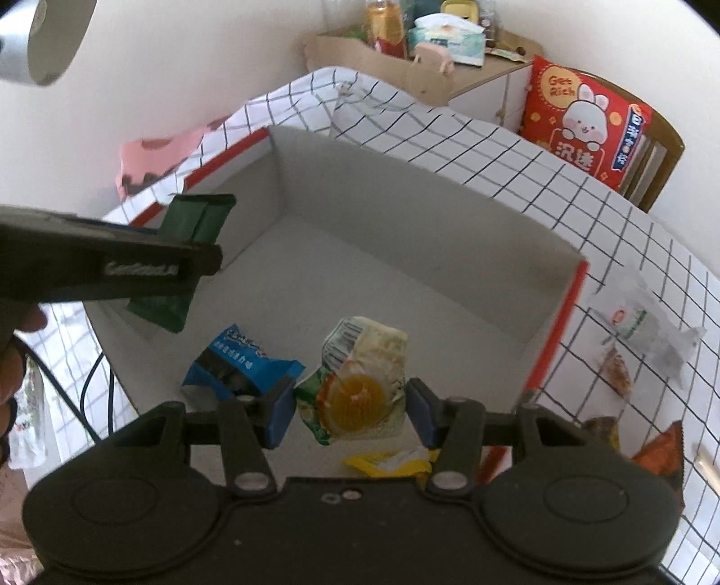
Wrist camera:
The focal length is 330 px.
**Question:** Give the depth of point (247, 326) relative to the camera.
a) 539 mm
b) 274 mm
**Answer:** b

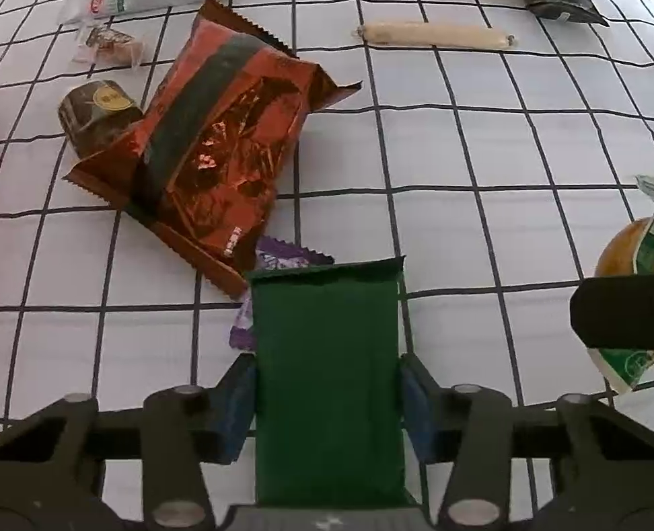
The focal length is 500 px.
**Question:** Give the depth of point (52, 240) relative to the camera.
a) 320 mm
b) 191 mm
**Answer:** b

